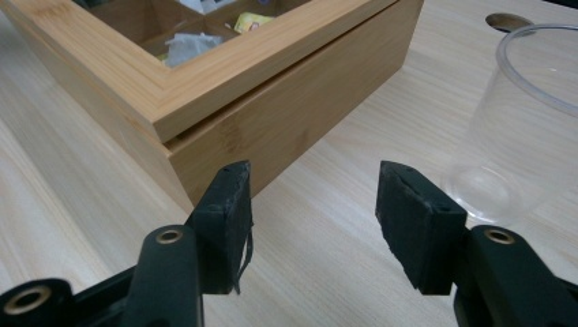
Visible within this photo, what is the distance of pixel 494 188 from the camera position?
15.7 cm

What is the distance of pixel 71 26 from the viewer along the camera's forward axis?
14.7 cm

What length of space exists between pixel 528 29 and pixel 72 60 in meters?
0.214

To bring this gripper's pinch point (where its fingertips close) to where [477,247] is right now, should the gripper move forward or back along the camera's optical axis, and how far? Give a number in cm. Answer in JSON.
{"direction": "back", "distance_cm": 4.9}

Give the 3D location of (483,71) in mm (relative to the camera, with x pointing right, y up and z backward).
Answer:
(181, 85, -274)

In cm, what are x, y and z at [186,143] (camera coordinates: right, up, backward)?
(-4.2, 0.8, -12.2)

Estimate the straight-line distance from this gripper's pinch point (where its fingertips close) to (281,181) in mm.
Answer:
88

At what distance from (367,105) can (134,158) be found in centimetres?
18.3

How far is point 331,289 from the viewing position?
0.156 m

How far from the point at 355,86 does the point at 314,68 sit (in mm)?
67

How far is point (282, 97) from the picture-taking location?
156mm

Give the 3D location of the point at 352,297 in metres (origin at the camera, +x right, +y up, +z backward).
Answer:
(0.033, -0.070, -0.153)

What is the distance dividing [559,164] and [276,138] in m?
0.131

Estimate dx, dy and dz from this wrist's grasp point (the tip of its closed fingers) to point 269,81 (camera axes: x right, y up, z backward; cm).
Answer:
(-1.8, 4.7, -3.3)

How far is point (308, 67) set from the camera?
0.159m

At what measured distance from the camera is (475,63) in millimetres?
282

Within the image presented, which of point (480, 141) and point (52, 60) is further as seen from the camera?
point (52, 60)

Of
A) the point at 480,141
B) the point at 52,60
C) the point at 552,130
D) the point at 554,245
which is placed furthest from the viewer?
the point at 52,60

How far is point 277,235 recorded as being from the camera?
0.175 metres

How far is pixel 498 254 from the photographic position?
2.39 inches

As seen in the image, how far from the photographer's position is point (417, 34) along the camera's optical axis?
0.315 metres

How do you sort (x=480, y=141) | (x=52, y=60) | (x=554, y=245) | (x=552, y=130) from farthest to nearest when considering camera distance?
(x=52, y=60) → (x=554, y=245) → (x=480, y=141) → (x=552, y=130)

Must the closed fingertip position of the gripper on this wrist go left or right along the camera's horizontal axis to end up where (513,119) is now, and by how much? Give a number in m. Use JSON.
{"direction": "right", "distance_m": 0.086}

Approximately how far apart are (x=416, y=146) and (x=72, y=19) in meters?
0.224

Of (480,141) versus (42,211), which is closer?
(480,141)

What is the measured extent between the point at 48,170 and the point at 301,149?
180 millimetres

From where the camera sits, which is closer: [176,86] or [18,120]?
[176,86]
